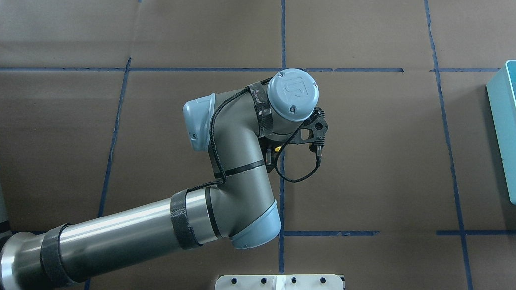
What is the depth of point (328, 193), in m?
0.790
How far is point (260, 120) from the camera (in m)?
0.497
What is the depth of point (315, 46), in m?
0.928
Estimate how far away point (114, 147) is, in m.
0.823
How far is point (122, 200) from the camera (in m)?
0.780
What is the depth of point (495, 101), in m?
0.840
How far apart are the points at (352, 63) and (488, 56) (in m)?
0.363
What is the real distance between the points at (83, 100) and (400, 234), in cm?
81.5
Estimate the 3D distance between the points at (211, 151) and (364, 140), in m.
0.448
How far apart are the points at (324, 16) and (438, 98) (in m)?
0.372
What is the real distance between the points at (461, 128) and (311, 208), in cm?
41.7
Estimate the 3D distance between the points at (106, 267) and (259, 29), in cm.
66.5
